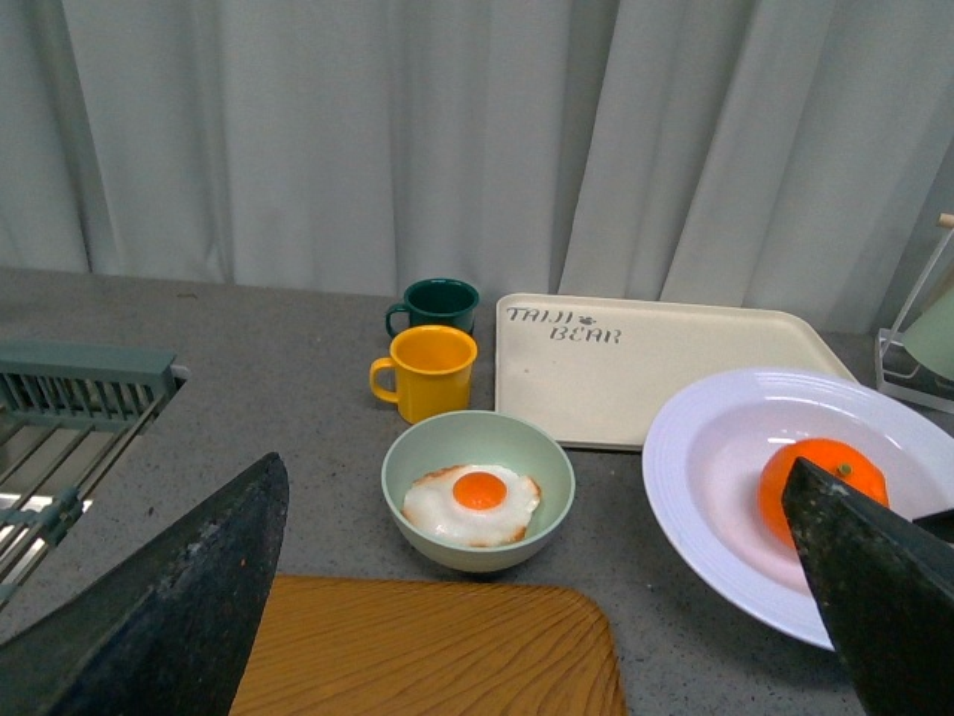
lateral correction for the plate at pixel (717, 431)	right
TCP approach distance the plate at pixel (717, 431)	285 mm
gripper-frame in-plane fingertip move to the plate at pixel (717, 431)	173 mm right, 200 mm down
